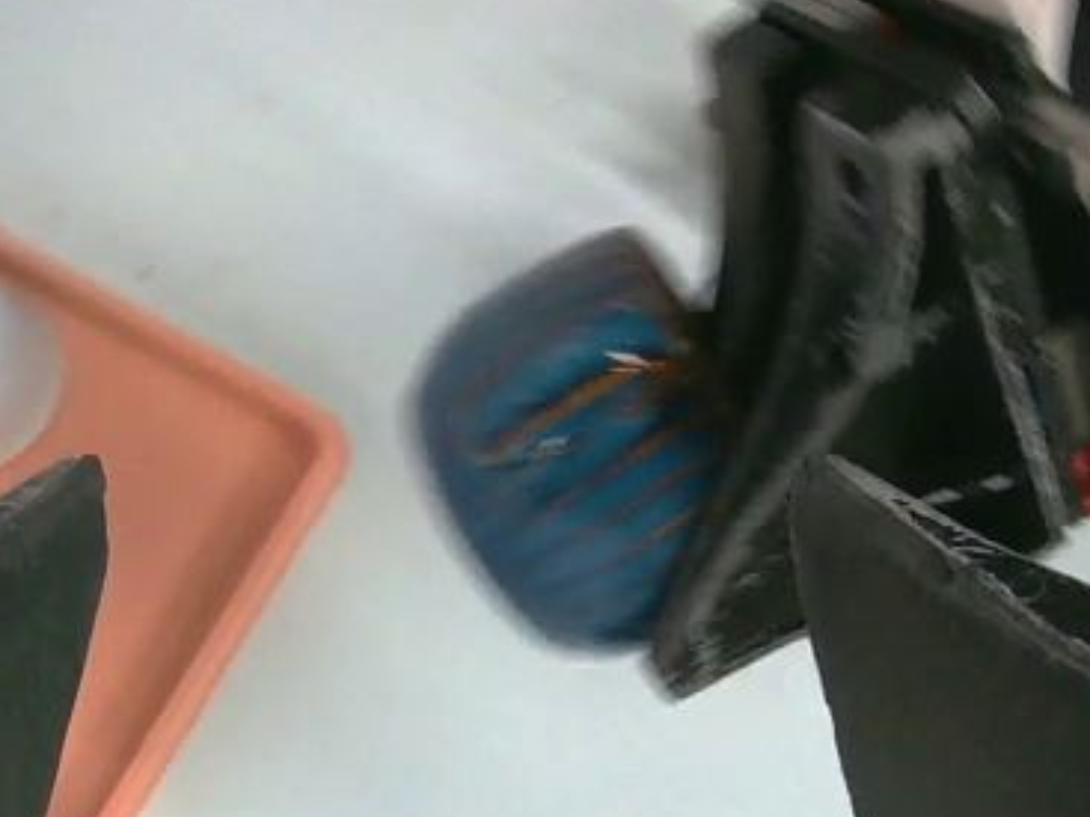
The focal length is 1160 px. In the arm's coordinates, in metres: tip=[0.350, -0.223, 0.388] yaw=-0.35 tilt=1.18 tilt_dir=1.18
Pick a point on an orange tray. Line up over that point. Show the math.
Orange tray: pixel (224, 461)
Where the gripper would land: (383, 638)
Error right in the image ≈ -0.070 m
Error up in the image ≈ 0.073 m
Image right, in the arm's axes = (cos(yaw), sin(yaw)) = (cos(-0.35), sin(-0.35)) = (0.939, -0.343)
Image up, in the arm's axes = (-sin(yaw), cos(yaw)) = (0.343, 0.939)
Move = error right × image right + error up × image up = -0.070 × (0.939, -0.343) + 0.073 × (0.343, 0.939) = (-0.041, 0.093) m
Goal = tip + move = (0.350, -0.223) + (-0.041, 0.093) = (0.309, -0.130) m
Length of the move = √((-0.041)² + 0.093²) = 0.102 m
Lined up already (within 0.02 m)? 0.102 ≥ 0.02, so no
